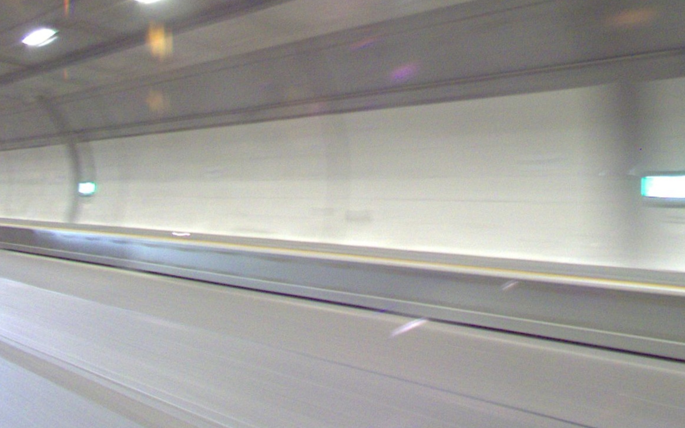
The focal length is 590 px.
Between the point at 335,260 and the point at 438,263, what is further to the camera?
the point at 335,260

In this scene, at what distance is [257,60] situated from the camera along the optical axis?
45.8 ft

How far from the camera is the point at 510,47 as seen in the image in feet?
33.2

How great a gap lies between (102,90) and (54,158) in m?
6.33

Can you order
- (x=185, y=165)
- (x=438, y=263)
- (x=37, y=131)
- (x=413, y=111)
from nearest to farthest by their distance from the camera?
(x=438, y=263), (x=413, y=111), (x=185, y=165), (x=37, y=131)

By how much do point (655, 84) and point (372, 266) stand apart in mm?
5462

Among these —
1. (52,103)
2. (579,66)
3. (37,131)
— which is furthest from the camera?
(37,131)

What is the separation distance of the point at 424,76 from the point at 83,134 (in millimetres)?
14751

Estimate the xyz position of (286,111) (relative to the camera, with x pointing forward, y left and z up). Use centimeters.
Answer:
(1438, 136, 246)

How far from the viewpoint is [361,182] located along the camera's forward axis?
13.3 metres

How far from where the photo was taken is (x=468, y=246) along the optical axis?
11.2 metres

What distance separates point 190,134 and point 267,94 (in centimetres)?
384

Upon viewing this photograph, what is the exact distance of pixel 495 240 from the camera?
10911 millimetres

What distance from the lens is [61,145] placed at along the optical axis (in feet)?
74.8

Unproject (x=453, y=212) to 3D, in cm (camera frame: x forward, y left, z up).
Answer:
(1163, -223, 4)

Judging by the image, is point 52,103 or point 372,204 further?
point 52,103

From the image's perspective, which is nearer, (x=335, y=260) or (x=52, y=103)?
(x=335, y=260)

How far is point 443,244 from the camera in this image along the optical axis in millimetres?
11622

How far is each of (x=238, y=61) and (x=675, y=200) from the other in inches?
396

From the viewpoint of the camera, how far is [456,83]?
11.1m

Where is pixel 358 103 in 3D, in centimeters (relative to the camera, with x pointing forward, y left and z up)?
(1282, -37, 238)

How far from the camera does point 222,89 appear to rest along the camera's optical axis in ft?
50.6

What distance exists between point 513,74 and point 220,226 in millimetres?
9399
